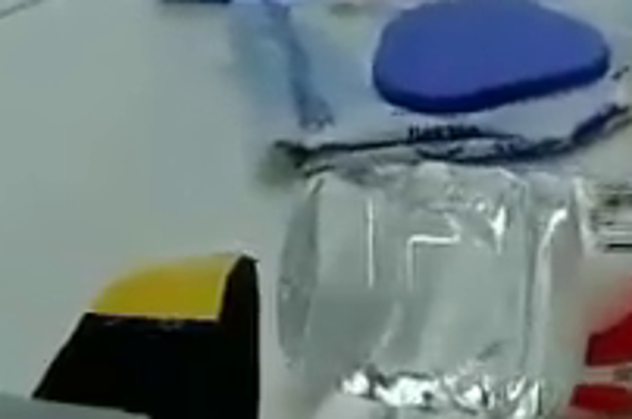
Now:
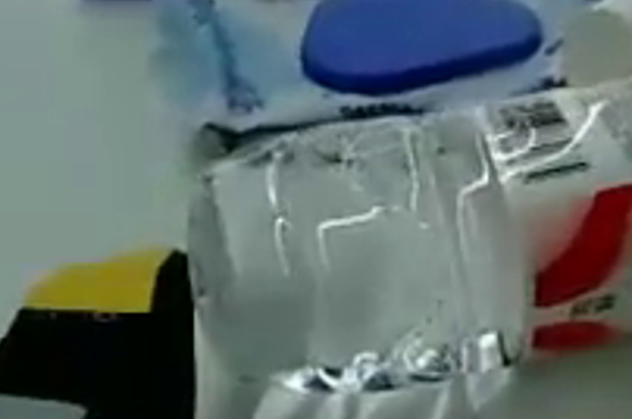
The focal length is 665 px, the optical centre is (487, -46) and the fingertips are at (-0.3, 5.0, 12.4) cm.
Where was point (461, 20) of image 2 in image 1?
[531, 41]
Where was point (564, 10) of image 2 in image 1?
out of view
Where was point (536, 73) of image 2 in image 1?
[603, 98]
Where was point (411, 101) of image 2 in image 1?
[478, 123]
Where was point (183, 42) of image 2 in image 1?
[257, 55]
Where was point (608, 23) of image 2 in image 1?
out of view
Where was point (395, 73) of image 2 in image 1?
[465, 94]
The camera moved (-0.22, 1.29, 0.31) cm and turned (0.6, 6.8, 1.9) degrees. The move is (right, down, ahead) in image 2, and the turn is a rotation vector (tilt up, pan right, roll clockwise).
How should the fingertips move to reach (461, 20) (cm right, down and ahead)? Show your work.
Same point in image 1: (531, 41)
Lens distortion: small
With the camera's turn undone = (531, 41) rotated by (-0.6, -6.8, -1.9) degrees = (455, 48)
Shift in y = 48 - 20 = 28 px
Pixels from centre = 48 - (-46) = 94 px
Depth = (focal length × move down - pixels from centre × move ahead) / shift = (665 × 1.29 - 94 × 0.31) / 28 = (857.85 - 29.14) / 28 = 828.71 / 28 = 29.6 cm
Right of the camera = (x - centre x) × depth / focal length = (461 - 487) × 29.6 / 665 = -1.2 cm
Down from the camera = (y - centre y) × depth / focal length = (20 - (-46)) × 29.6 / 665 = 2.9 cm
From the fingertips = (right, down, depth) - fingertips = (-1.2, 2.9, 29.6) - (-0.3, 5.0, 12.4) = (-0.9, -2.1, 17.2) cm
Between the fingers? no
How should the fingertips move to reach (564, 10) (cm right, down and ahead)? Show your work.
Same point in image 1: out of view, so can't triangulate
Estimated depth ≈ 31.4 cm
Right of the camera = (x - centre x) × depth / focal length = (564 - 487) × 31.4 / 665 = 3.6 cm
Down from the camera = (y - centre y) × depth / focal length = (10 - (-46)) × 31.4 / 665 = 2.6 cm
From the fingertips = (right, down, depth) - fingertips = (3.6, 2.6, 31.4) - (-0.3, 5.0, 12.4) = (3.9, -2.4, 19.0) cm
Between the fingers? no
